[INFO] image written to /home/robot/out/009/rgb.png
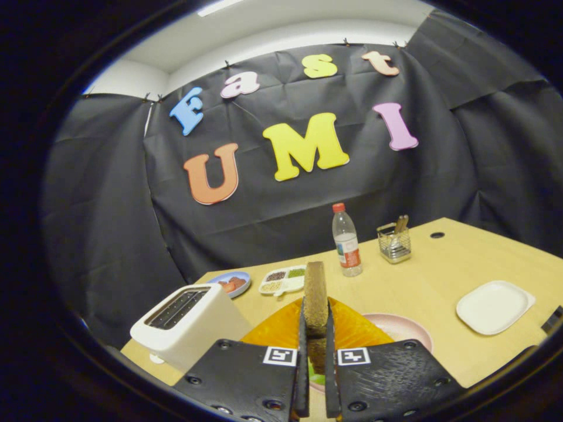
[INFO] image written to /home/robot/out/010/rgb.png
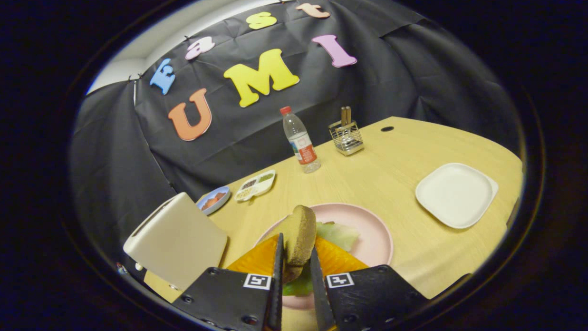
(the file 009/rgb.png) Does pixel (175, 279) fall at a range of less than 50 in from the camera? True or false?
true
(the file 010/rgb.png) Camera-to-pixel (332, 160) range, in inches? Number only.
19.5
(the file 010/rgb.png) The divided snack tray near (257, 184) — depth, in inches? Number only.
21.1
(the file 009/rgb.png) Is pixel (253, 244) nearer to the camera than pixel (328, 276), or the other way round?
pixel (328, 276)
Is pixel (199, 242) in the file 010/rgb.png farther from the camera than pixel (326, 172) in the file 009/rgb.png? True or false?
false
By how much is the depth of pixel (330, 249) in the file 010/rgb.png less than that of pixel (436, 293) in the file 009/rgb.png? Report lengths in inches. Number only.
5.9
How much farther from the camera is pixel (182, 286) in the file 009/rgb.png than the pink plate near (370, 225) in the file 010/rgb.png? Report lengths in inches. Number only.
26.4
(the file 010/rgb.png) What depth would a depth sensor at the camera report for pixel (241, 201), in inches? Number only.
19.7
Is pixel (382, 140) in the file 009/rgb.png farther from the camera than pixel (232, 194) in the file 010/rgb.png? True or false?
true
